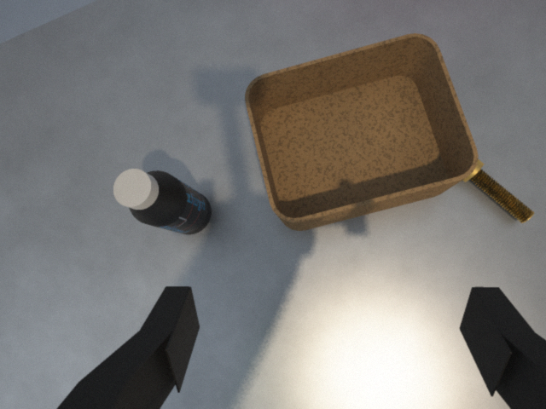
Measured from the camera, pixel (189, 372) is 371 mm away.
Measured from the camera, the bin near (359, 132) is 389 mm away.
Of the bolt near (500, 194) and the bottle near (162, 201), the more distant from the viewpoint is the bolt.
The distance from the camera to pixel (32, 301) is 407 mm.
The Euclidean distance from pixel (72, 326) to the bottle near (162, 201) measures 206 mm.
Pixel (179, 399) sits 368 mm from the camera.
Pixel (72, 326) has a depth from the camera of 396 mm.
